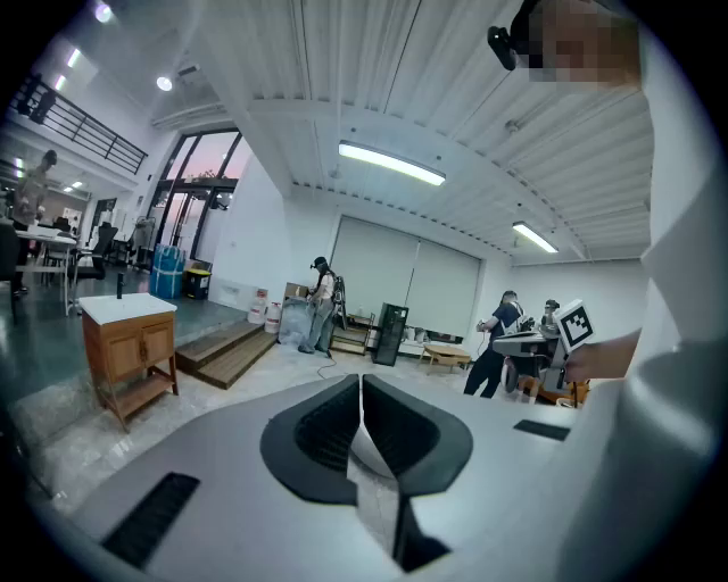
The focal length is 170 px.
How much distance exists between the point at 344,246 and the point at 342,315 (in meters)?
1.461

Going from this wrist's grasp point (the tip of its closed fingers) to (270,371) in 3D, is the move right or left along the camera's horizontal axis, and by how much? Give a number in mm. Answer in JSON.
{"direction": "left", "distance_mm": 1068}

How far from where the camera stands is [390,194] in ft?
9.030

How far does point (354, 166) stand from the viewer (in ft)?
7.136

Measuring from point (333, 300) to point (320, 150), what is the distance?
2.181 meters

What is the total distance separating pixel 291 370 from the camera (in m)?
1.968

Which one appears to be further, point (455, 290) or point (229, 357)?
point (455, 290)

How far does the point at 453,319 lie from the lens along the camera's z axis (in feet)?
12.098

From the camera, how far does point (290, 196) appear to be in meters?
3.034

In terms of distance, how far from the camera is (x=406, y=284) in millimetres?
3522

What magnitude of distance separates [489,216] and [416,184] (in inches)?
55.87

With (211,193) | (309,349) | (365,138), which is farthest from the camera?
(211,193)

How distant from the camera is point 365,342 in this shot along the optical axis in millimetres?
3208

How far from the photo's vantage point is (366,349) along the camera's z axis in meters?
3.263

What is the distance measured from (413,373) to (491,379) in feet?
4.310

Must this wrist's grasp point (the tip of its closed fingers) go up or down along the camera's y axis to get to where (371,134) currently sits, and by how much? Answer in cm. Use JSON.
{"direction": "up", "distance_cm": 181.4}

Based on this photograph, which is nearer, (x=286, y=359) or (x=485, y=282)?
(x=286, y=359)

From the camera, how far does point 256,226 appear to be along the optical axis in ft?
9.748

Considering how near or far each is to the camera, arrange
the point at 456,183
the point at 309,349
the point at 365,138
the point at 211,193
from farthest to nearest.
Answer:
1. the point at 211,193
2. the point at 309,349
3. the point at 456,183
4. the point at 365,138

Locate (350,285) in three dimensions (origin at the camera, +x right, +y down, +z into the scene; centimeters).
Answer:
(-18.7, -12.8, 337.7)

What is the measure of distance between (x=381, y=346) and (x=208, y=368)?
7.908ft

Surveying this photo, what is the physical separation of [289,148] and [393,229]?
2383mm

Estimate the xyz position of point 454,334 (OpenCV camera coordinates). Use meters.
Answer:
(2.221, 1.005, 3.707)

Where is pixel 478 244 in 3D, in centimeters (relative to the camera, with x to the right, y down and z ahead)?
(278.7, -112.4, 352.6)

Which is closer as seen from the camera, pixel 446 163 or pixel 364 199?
pixel 446 163

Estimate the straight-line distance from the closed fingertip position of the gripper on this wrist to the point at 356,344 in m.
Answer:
3.113

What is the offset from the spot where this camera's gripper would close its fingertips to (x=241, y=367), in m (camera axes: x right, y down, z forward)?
(-1.255, 0.742, 1.406)
